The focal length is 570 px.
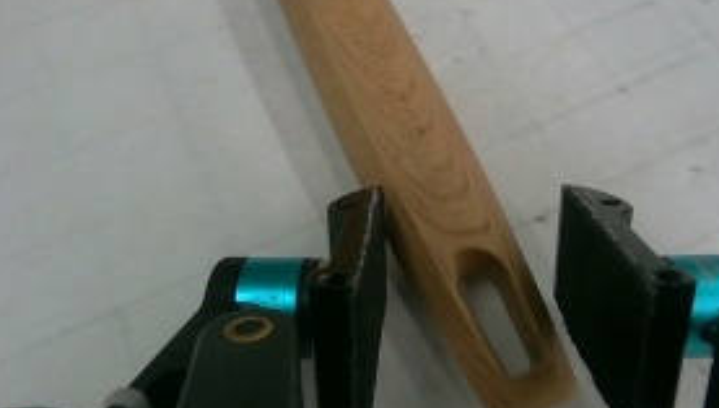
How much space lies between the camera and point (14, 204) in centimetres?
12.5

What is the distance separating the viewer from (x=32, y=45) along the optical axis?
14.3 centimetres

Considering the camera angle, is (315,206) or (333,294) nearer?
(333,294)

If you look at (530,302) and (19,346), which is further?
(19,346)

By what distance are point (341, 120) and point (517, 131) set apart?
4.5cm

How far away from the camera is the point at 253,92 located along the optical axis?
0.134m

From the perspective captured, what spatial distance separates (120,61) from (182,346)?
0.308 feet

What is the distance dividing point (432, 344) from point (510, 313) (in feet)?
0.075

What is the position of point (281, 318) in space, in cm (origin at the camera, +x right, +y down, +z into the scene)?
(-0.9, 1.3, 6.7)

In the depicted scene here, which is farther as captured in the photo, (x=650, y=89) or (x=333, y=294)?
(x=650, y=89)

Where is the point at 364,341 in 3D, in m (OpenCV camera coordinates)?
(0.001, 0.017, 0.071)

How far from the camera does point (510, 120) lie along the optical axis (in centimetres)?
12.7

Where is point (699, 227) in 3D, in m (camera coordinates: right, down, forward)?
(0.072, 0.005, 0.113)

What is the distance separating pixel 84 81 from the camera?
0.138 metres

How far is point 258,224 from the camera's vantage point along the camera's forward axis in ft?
0.391

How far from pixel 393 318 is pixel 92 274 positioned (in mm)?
61

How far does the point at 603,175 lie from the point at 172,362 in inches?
3.74

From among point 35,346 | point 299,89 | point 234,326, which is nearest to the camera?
point 234,326

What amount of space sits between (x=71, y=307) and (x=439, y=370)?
7.2cm

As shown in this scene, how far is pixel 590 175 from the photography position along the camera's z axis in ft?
0.393

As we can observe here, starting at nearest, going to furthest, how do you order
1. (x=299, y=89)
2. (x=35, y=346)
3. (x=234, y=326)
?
(x=234, y=326) → (x=35, y=346) → (x=299, y=89)

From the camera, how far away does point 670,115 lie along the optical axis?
0.411 feet

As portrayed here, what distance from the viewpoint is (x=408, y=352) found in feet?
0.348
